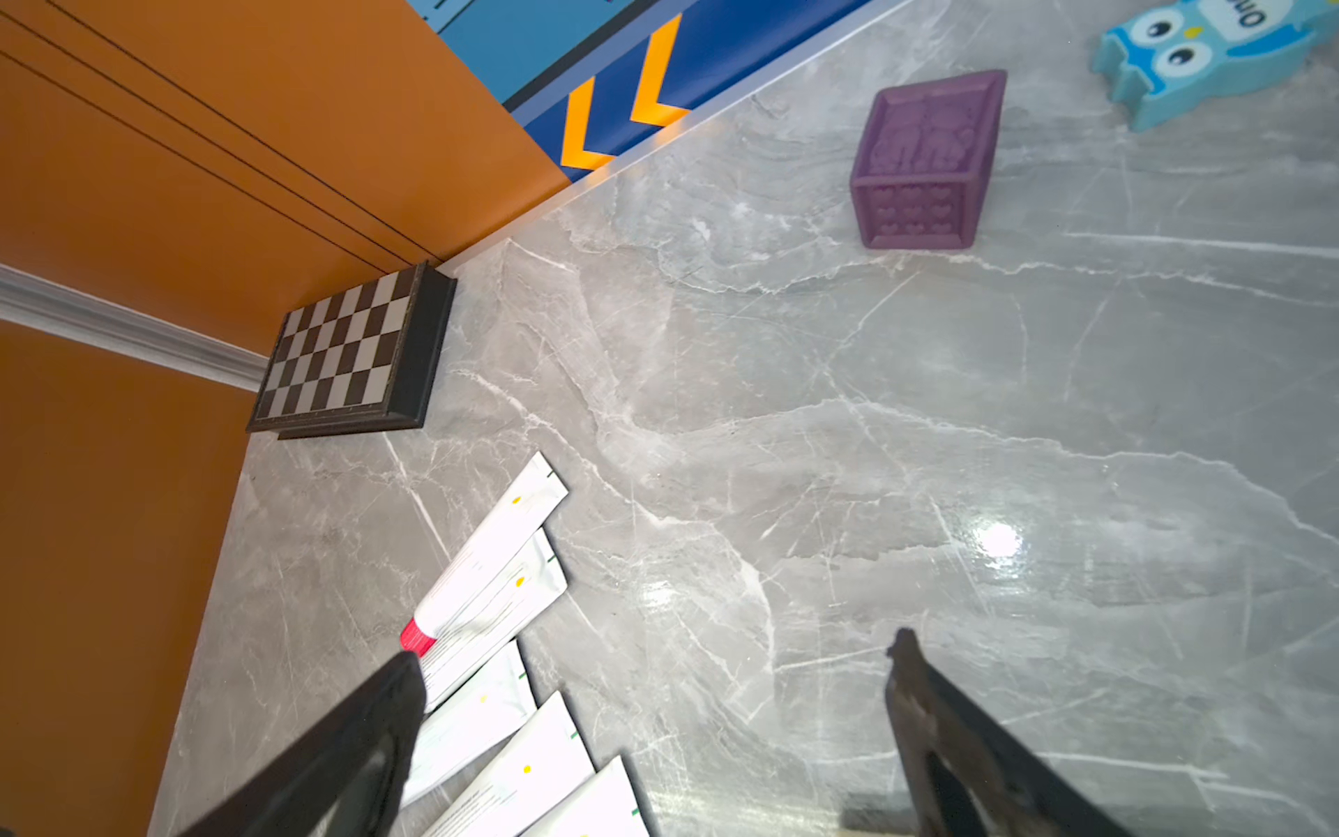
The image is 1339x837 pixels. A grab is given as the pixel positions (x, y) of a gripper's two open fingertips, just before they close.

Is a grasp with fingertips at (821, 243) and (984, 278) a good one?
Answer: No

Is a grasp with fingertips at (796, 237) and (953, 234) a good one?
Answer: No

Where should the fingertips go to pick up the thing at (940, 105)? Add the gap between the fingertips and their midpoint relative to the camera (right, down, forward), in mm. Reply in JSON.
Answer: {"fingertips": [[847, 177], [1020, 178]], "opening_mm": 84, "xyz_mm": [144, -116, 251]}

